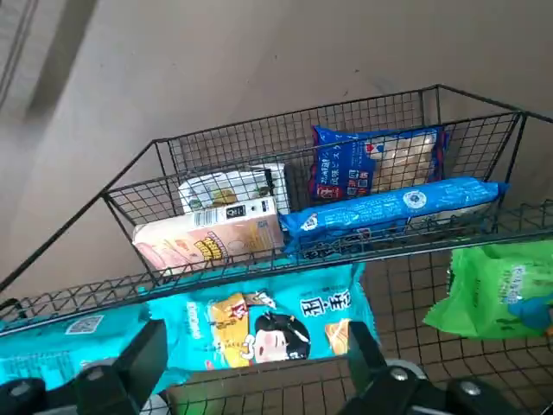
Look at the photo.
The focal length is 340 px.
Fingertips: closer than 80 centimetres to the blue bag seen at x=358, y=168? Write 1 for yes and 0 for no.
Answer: 1
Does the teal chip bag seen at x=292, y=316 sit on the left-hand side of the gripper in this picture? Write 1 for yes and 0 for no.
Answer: 0
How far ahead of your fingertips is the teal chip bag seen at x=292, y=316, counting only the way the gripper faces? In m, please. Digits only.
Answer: 0.011
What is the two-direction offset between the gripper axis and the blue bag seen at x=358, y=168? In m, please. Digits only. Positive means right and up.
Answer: (0.121, 0.075)
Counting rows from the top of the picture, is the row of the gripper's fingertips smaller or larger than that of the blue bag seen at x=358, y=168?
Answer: larger
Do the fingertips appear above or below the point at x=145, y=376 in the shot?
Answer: above
